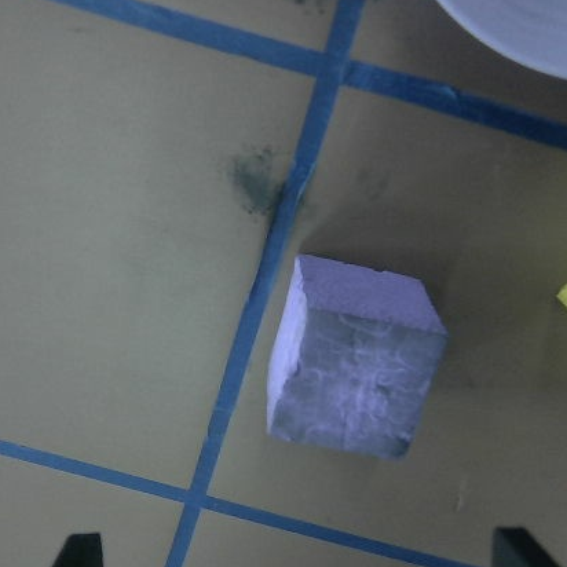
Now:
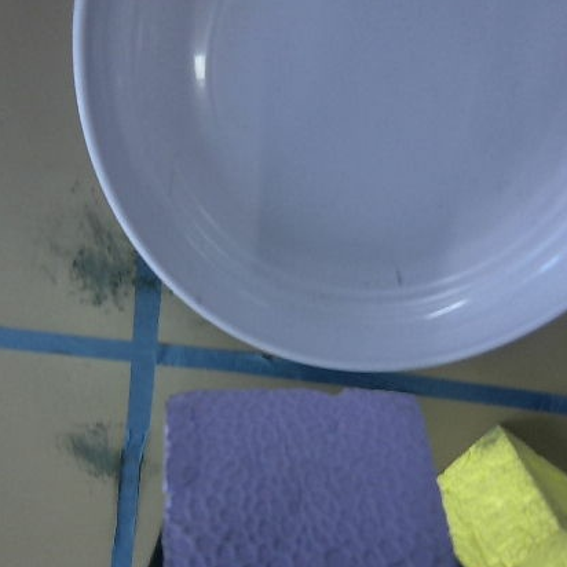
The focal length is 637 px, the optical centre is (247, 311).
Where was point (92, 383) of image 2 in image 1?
[272, 97]
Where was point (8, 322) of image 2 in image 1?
[206, 12]
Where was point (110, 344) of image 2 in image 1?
[301, 52]
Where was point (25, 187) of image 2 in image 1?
out of view
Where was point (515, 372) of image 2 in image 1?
out of view
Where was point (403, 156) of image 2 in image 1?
out of view
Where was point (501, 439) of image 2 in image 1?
out of view
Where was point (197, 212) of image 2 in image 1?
out of view
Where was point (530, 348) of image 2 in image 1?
out of view
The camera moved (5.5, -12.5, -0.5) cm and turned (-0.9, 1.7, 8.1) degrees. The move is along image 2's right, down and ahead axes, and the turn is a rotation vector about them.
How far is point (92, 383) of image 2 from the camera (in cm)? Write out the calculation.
Match in image 1: (272, 97)
Lens distortion: small
With the camera's turn undone = (272, 97) rotated by (0.9, -1.7, -8.1) degrees = (222, 86)
Parallax in y = 86 - 383 = -297 px
Pixels from centre = 86 - 311 = -225 px
Depth = (focal length * move down - pixels from centre * move ahead) / parallax = (637 * (-12.5) - (-225) * (-0.5)) / (-297) = (-7962.5 - 112.5) / (-297) = -8075 / (-297) = 27.2 cm
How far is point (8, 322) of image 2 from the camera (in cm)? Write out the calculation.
Match in image 1: (206, 12)
Lens distortion: small
With the camera's turn undone = (206, 12) rotated by (0.9, -1.7, -8.1) degrees = (144, 9)
Parallax in y = 9 - 322 = -313 px
Pixels from centre = 9 - 311 = -302 px
Depth = (focal length * move down - pixels from centre * move ahead) / parallax = (637 * (-12.5) - (-302) * (-0.5)) / (-313) = (-7962.5 - 151) / (-313) = -8113.5 / (-313) = 25.9 cm
